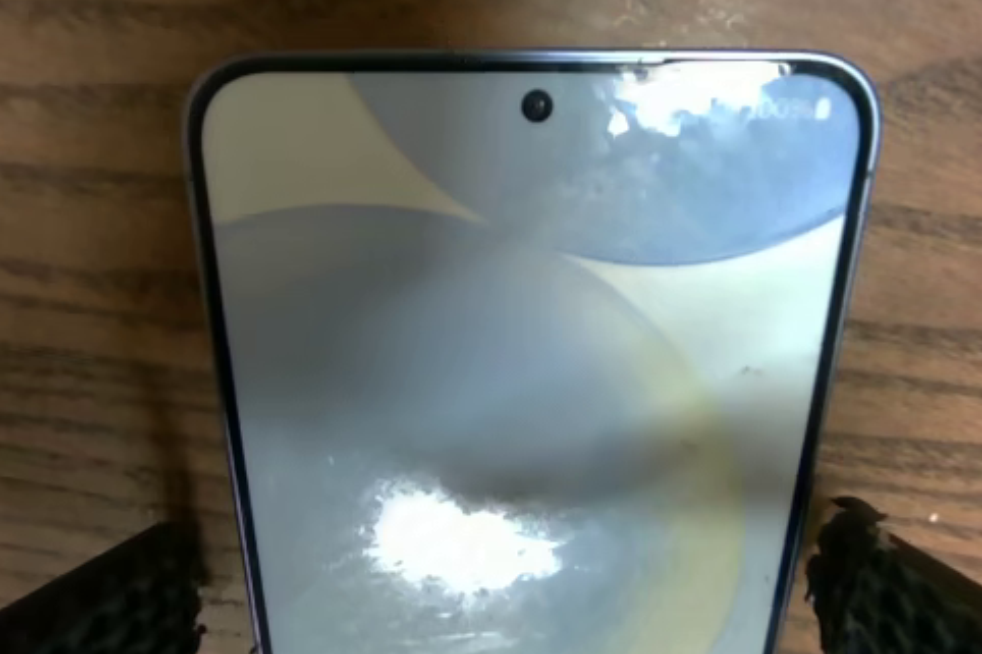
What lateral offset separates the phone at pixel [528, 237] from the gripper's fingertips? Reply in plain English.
0.6 cm right or so.
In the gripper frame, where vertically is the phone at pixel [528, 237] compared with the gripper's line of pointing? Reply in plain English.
4.7 cm up.
